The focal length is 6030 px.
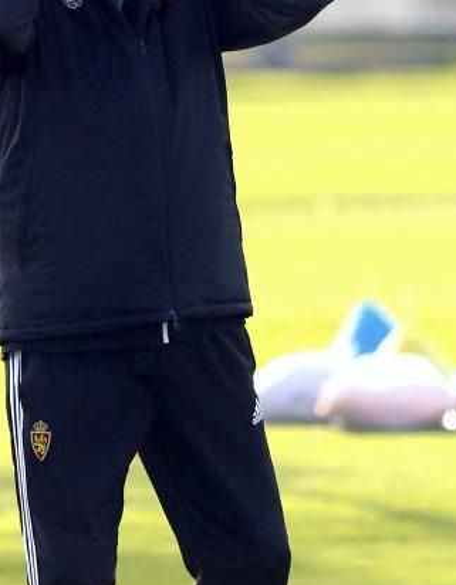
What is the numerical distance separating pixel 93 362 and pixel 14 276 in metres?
0.20

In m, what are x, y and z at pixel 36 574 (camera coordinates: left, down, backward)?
(0.33, 0.49, -10.40)

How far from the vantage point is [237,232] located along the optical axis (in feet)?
34.6

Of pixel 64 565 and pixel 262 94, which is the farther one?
pixel 262 94

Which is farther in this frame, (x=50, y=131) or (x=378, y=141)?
(x=378, y=141)

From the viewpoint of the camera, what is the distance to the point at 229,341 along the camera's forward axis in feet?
34.3

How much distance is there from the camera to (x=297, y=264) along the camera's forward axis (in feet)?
118

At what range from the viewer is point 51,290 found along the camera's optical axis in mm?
10237

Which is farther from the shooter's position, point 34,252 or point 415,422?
point 415,422

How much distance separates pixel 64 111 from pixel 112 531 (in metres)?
0.78

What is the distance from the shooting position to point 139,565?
18138 mm

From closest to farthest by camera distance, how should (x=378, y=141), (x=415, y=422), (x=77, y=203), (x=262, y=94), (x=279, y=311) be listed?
1. (x=77, y=203)
2. (x=415, y=422)
3. (x=279, y=311)
4. (x=378, y=141)
5. (x=262, y=94)

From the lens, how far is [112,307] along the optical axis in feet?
33.6

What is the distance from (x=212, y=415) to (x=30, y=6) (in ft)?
2.92

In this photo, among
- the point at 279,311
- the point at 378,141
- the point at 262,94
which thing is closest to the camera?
the point at 279,311

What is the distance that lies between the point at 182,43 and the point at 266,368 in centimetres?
1456

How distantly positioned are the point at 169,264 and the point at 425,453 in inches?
477

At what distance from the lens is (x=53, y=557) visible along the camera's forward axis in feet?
33.9

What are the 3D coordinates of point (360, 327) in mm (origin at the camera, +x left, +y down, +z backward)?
(-523, 138, -23887)

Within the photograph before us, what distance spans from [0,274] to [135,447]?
0.41m

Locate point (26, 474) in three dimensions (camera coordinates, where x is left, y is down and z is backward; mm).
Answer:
(347, 314, -10384)

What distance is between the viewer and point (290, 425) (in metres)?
23.7

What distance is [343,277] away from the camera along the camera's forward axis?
3456 cm
